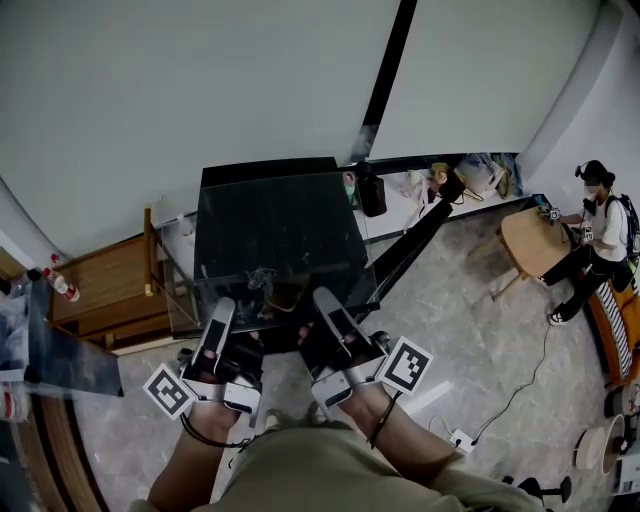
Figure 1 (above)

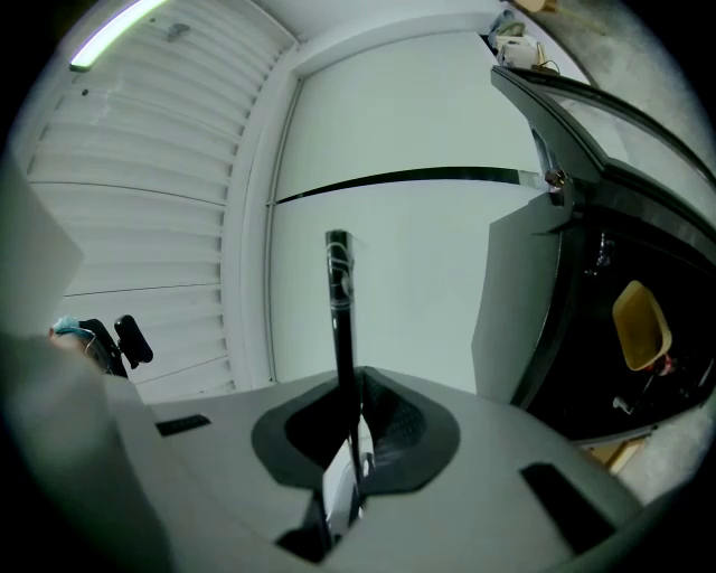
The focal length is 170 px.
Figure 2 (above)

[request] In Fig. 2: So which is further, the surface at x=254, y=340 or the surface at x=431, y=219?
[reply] surface at x=254, y=340
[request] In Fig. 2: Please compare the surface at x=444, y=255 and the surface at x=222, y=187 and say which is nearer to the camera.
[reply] surface at x=444, y=255
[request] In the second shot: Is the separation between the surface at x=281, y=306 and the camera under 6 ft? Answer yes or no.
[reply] yes
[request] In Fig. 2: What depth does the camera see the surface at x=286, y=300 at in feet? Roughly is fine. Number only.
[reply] 4
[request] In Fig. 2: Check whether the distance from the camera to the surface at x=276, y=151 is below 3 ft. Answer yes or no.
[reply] no
